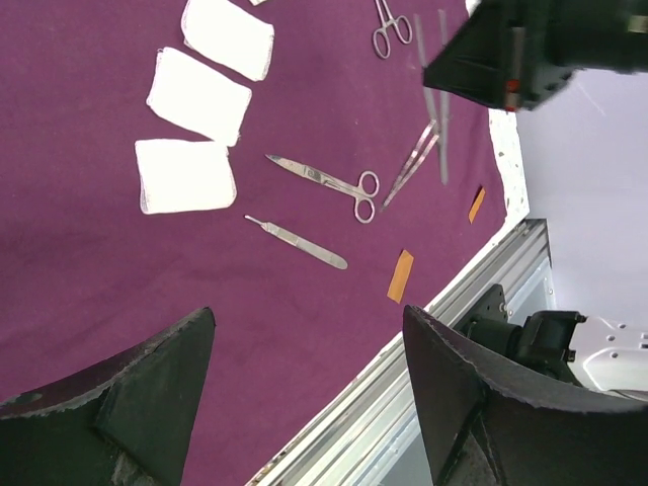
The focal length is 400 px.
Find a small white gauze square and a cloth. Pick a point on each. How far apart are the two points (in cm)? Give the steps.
Small white gauze square: pixel (185, 176), depth ≈ 27.6 cm
Cloth: pixel (97, 273), depth ≈ 24.3 cm
Offset across the image ≈ 7.9 cm
Depth offset = 27.6 - 24.3 = 3.3 cm
Total distance = sqrt(offset across the image^2 + depth offset^2) = sqrt(7.9^2 + 3.3^2) = 8.6 cm
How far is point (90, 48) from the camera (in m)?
0.23
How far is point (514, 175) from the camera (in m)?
0.63
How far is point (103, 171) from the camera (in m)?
0.24
